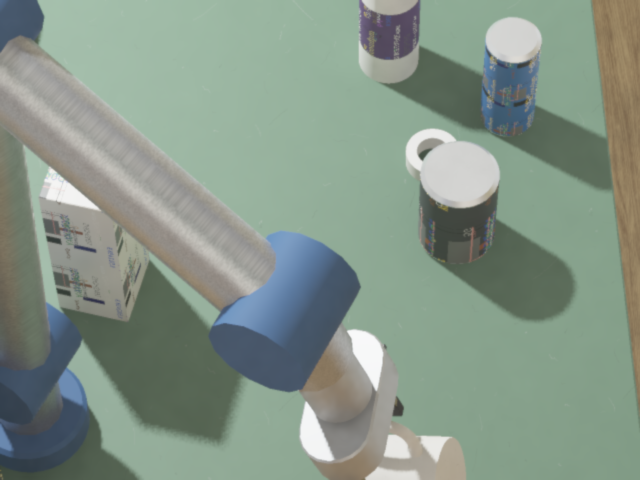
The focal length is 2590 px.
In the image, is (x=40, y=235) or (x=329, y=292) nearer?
(x=329, y=292)

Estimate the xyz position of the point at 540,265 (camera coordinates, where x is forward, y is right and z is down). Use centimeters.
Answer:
(248.4, 21.1, 2.4)

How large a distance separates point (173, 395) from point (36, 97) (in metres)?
0.625

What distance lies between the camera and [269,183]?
8.321 ft

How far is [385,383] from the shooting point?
6.571 ft

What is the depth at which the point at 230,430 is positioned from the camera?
239.5 centimetres

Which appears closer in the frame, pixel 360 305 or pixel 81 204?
pixel 81 204

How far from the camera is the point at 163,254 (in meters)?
1.865

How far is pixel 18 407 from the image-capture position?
2.267 meters

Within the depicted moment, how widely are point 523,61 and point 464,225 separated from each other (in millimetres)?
168

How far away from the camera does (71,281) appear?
2416mm

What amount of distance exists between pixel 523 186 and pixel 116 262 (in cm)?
42.6

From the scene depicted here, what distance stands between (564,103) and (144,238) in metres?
0.819

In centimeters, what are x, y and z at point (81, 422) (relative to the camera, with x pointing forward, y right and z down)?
(236.5, -21.8, 16.7)

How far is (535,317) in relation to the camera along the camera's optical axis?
8.052ft

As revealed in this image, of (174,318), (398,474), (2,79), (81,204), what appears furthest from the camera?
(174,318)

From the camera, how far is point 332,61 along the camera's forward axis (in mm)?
2612
